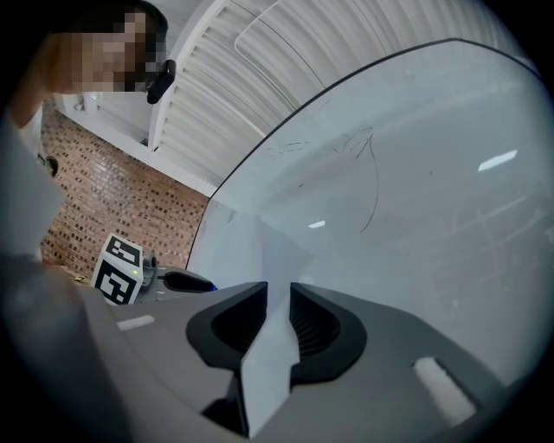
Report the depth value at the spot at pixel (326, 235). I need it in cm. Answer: Approximately 10.7 centimetres
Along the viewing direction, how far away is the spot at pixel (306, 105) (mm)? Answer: Approximately 247 millimetres
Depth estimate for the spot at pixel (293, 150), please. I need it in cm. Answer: Approximately 20.4 centimetres
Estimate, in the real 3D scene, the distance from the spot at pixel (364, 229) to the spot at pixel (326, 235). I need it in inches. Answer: Approximately 1.2 inches
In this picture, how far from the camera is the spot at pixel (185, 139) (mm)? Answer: Approximately 1346 millimetres
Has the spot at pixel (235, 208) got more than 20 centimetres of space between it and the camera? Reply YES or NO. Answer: YES
